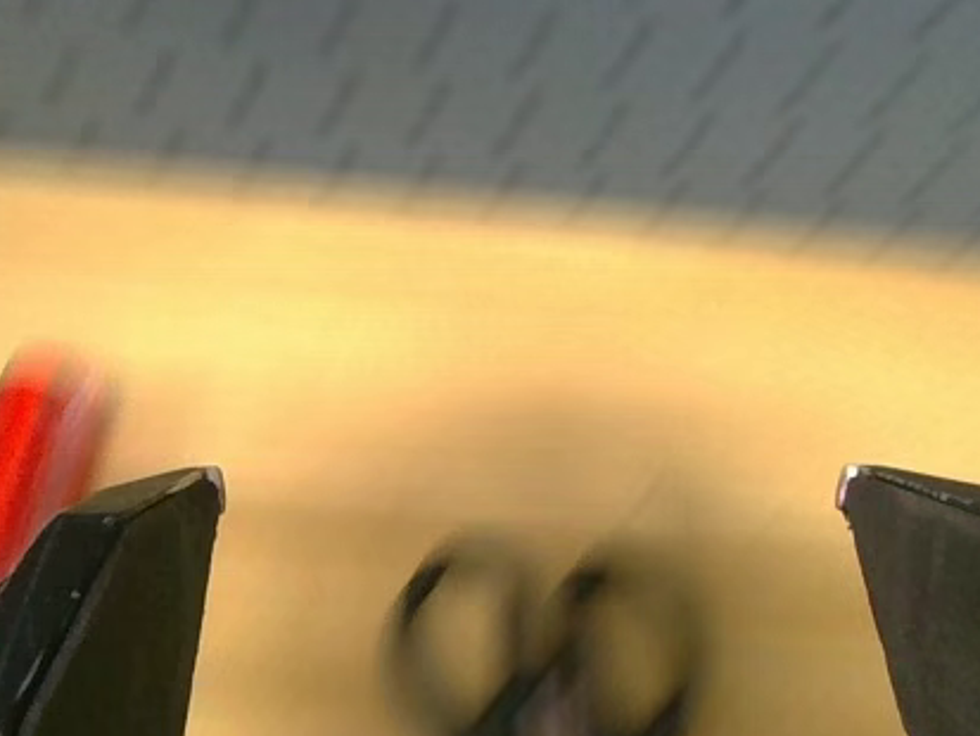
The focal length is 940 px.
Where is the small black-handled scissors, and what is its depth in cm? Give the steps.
Location: (551, 635)
Edge pixels: (393, 648), (697, 683)
Size in pixels = √((697 − 393)² + (683 − 648)²) = 306 px
Physical size ≈ 6.6 cm
Depth = focal length × physical size / size in pixels = 940 × 6.6 / 306 = 20.3 cm
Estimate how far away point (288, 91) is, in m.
0.297
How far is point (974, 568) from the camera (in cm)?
8.1
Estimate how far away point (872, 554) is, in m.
0.100
